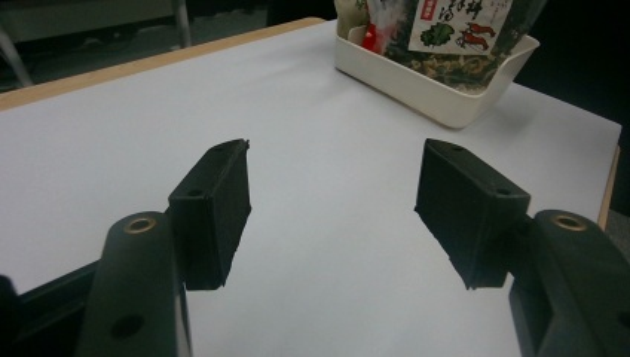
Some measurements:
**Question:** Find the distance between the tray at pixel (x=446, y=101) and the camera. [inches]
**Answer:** roughly 14.8 in

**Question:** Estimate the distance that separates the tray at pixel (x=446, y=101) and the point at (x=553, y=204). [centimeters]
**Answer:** roughly 15.4 cm

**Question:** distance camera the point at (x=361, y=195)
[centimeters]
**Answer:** roughly 29.7 cm

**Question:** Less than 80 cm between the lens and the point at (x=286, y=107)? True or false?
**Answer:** true

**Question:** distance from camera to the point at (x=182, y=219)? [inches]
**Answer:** roughly 3.0 in

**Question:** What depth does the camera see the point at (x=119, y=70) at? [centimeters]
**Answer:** roughly 42.9 cm

